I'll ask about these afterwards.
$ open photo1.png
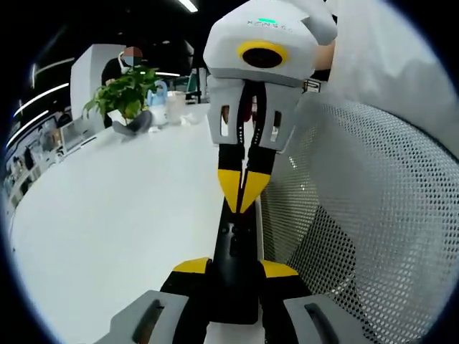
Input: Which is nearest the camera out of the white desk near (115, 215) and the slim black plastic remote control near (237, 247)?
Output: the slim black plastic remote control
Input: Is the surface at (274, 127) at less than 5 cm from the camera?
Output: no
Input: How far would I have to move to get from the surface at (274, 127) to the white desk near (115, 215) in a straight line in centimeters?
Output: 22.5 cm
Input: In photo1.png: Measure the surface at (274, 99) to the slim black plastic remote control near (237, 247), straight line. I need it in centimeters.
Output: 11.9 cm
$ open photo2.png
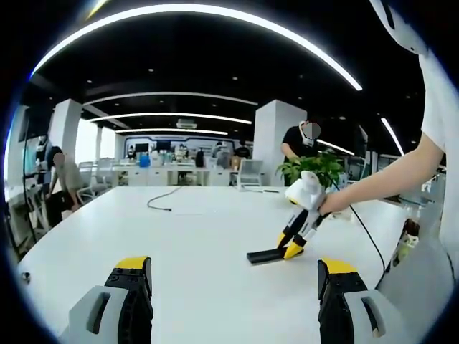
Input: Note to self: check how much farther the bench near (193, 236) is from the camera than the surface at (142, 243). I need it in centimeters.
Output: 8.6 cm
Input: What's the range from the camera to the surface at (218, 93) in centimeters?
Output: 308.7 cm
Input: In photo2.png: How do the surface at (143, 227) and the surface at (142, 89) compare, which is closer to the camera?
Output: the surface at (143, 227)
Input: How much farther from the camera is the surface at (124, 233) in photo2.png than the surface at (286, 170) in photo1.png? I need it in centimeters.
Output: 13.3 cm
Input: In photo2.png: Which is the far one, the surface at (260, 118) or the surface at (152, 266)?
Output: the surface at (260, 118)
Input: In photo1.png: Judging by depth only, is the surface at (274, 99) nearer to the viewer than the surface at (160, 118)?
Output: yes
